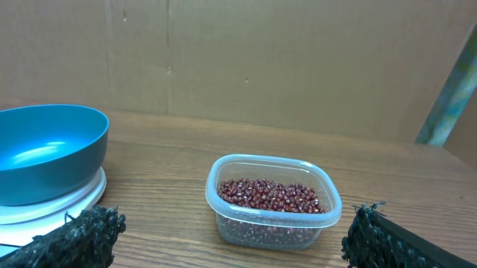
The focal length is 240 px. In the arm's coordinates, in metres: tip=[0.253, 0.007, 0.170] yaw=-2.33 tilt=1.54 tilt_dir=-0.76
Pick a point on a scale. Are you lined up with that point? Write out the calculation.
Scale: pixel (28, 220)
Going straight down, the gripper lands: below the image
Gap right in the image: about -0.213 m
Gap up in the image: about 0.121 m
Image right, in the arm's axes = (cos(yaw), sin(yaw)) = (cos(-2.33), sin(-2.33)) = (-0.688, -0.725)
Image up, in the arm's axes = (-sin(yaw), cos(yaw)) = (0.725, -0.688)
Move = gap right * image right + gap up * image up = -0.213 * (-0.688, -0.725) + 0.121 * (0.725, -0.688) = (0.234, 0.071) m
Target = tip + move = (0.253, 0.007) + (0.234, 0.071) = (0.487, 0.078) m
Length of the move = sqrt(0.234^2 + 0.071^2) = 0.245 m
Lined up (within 0.02 m)? 0.245 >= 0.02, so no
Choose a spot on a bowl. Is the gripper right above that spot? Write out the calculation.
Bowl: pixel (54, 134)
Going straight down, the gripper lands: below the image
Gap right in the image: about -0.266 m
Gap up in the image: about 0.251 m
Image right, in the arm's axes = (cos(yaw), sin(yaw)) = (cos(-2.33), sin(-2.33)) = (-0.688, -0.725)
Image up, in the arm's axes = (-sin(yaw), cos(yaw)) = (0.725, -0.688)
Move = gap right * image right + gap up * image up = -0.266 * (-0.688, -0.725) + 0.251 * (0.725, -0.688) = (0.365, 0.020) m
Target = tip + move = (0.253, 0.007) + (0.365, 0.020) = (0.618, 0.027) m
Length of the move = sqrt(0.365^2 + 0.020^2) = 0.366 m
Lined up (within 0.02 m)? 0.366 >= 0.02, so no
